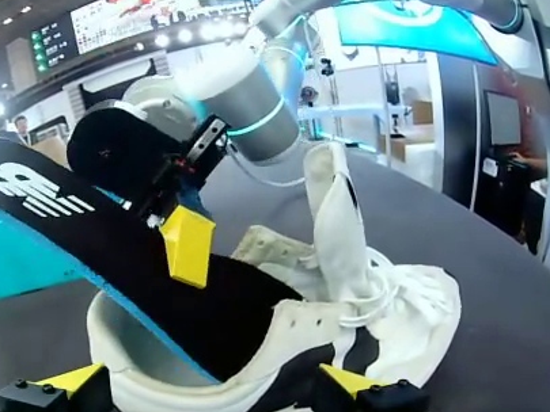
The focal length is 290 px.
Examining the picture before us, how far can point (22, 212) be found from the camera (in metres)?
0.083

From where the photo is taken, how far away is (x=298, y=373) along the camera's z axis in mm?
133

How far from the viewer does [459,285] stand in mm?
279

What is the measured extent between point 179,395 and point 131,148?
17.0 cm

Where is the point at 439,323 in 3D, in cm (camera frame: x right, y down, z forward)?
(11.7, 7.1, 16.2)

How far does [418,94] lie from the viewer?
2.895 meters

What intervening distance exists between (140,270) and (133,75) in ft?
21.980

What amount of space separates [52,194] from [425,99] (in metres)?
3.507

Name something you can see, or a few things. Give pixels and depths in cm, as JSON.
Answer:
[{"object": "insole", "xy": [95, 233], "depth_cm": 11.0}, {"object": "shoe", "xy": [378, 308], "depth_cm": 15.7}]

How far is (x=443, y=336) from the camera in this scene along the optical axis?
167 mm

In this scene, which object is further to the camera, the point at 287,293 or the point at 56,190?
the point at 287,293

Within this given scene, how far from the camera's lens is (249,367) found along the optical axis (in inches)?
4.80

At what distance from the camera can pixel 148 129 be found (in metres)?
0.190

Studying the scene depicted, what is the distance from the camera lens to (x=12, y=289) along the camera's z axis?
32.7 centimetres

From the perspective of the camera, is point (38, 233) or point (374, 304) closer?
point (38, 233)

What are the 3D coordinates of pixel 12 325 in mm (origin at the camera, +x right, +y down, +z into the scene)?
(-375, 160, 258)

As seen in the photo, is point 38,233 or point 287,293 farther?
point 287,293

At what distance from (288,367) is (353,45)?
1.489 m
